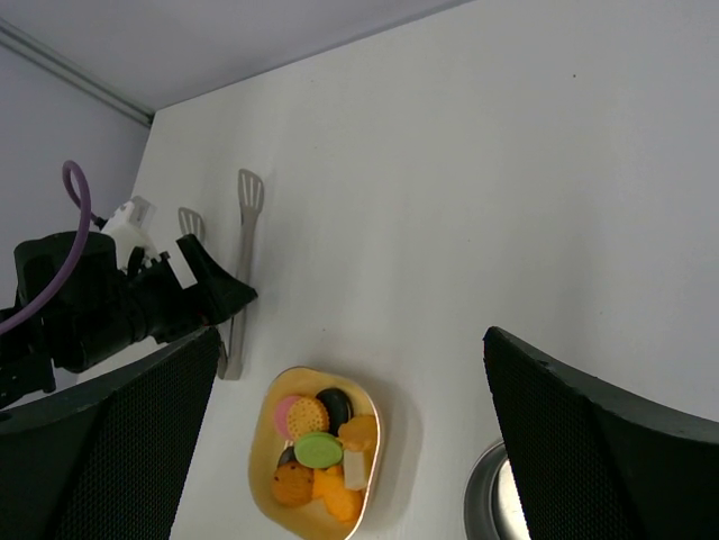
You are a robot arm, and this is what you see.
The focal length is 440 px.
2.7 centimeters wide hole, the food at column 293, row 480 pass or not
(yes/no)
no

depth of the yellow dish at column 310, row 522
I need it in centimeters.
Close to 40.0 centimeters.

